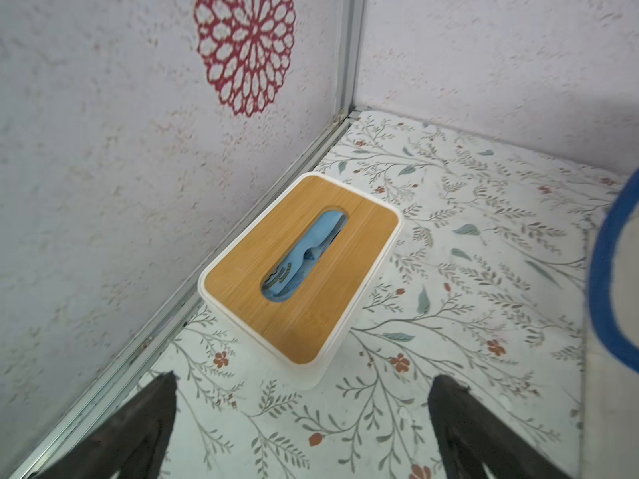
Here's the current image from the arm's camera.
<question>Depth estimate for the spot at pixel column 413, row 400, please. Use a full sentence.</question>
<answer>The camera is separated from the spot at pixel column 413, row 400 by 223 mm.</answer>
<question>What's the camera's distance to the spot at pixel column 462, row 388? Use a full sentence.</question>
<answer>From the lens, the spot at pixel column 462, row 388 is about 85 mm away.</answer>
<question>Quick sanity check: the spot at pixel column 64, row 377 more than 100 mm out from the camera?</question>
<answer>Yes.</answer>
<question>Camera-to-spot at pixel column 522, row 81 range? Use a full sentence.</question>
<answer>The spot at pixel column 522, row 81 lies at roughly 404 mm from the camera.</answer>
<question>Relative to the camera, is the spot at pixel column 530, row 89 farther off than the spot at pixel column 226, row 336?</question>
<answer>Yes.</answer>
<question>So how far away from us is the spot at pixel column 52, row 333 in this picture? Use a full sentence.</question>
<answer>From the look of it, the spot at pixel column 52, row 333 is 219 mm from the camera.</answer>
